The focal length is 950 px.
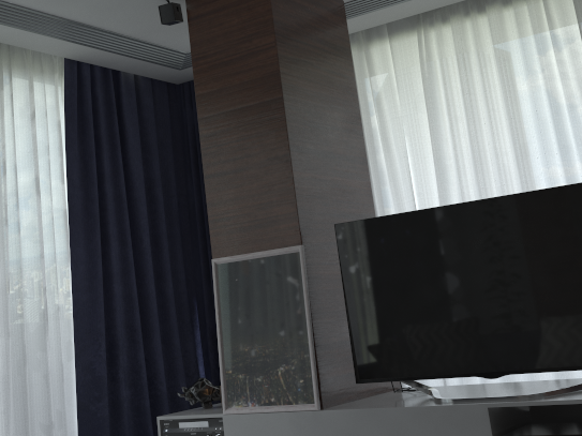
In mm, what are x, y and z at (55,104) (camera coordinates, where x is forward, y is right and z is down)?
(5444, -1384, -659)

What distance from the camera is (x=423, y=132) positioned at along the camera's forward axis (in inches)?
224

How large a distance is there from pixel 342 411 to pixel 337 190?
109 centimetres

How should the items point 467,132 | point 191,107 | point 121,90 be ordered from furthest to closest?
point 191,107 > point 121,90 > point 467,132

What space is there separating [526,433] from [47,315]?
102 inches

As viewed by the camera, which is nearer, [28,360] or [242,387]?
[242,387]

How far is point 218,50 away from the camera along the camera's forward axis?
4586mm

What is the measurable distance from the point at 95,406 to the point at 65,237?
95cm

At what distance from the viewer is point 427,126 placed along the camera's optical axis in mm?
5684

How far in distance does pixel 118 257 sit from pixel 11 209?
0.87 meters

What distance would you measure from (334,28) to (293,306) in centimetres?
156

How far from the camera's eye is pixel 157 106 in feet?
20.7

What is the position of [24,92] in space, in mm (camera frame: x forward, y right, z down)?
(5240, -1515, -703)

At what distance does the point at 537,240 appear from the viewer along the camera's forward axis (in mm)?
3934

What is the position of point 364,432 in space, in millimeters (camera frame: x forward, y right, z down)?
(4078, 295, 867)

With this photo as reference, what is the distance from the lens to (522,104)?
5382 mm

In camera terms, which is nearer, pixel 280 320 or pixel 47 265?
pixel 280 320

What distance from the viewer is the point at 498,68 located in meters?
5.39

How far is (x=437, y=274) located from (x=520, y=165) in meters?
1.43

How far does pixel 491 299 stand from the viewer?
403cm

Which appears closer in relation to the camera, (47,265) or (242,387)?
(242,387)

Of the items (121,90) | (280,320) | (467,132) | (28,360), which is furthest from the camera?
(121,90)

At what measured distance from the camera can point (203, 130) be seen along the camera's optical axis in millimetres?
4616
